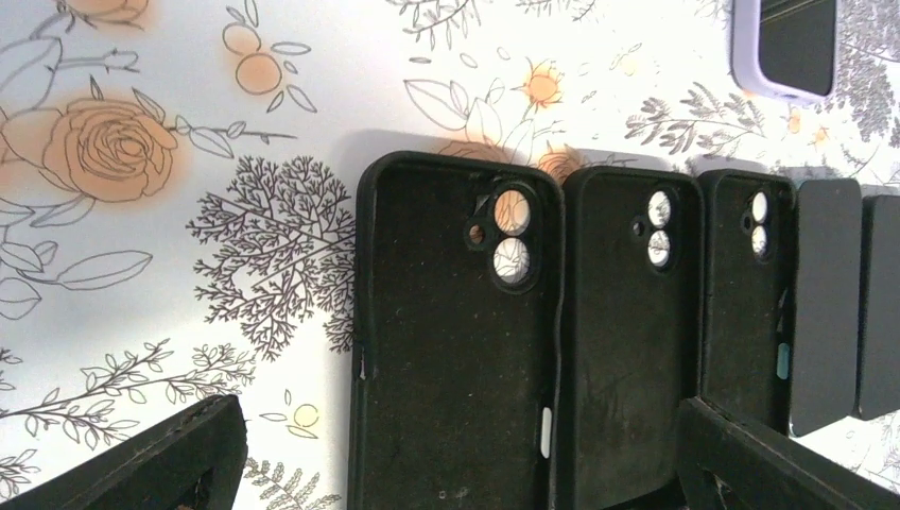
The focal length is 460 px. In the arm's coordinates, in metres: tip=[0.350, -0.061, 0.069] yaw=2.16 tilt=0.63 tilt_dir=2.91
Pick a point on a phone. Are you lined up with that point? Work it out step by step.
Phone: at (829, 199)
Where the gripper would land if lowered straight down: (384, 366)
Error right in the image ≈ 0.264 m
Error up in the image ≈ 0.060 m
Image right, in the arm's axes = (cos(yaw), sin(yaw)) = (cos(2.16), sin(2.16)) = (-0.556, 0.831)
Image up, in the arm's axes = (-sin(yaw), cos(yaw)) = (-0.831, -0.556)
Move = error right × image right + error up × image up = 0.264 × (-0.556, 0.831) + 0.060 × (-0.831, -0.556) = (-0.197, 0.186) m
Target = tip + move = (0.350, -0.061) + (-0.197, 0.186) = (0.153, 0.125) m
Distance to move = √((-0.197)² + 0.186²) = 0.271 m
Lined up (within 0.02 m)? 0.271 ≥ 0.02, so no
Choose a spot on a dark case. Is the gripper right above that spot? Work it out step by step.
Dark case: at (457, 335)
Where the gripper would land if lowered straight down: (384, 366)
Error right in the image ≈ 0.029 m
Error up in the image ≈ 0.005 m
Image right, in the arm's axes = (cos(yaw), sin(yaw)) = (cos(2.16), sin(2.16)) = (-0.556, 0.831)
Image up, in the arm's axes = (-sin(yaw), cos(yaw)) = (-0.831, -0.556)
Move = error right × image right + error up × image up = 0.029 × (-0.556, 0.831) + 0.005 × (-0.831, -0.556) = (-0.020, 0.021) m
Target = tip + move = (0.350, -0.061) + (-0.020, 0.021) = (0.330, -0.040) m
Distance to move = √((-0.020)² + 0.021²) = 0.029 m
Lined up (within 0.02 m)? 0.029 ≥ 0.02, so no
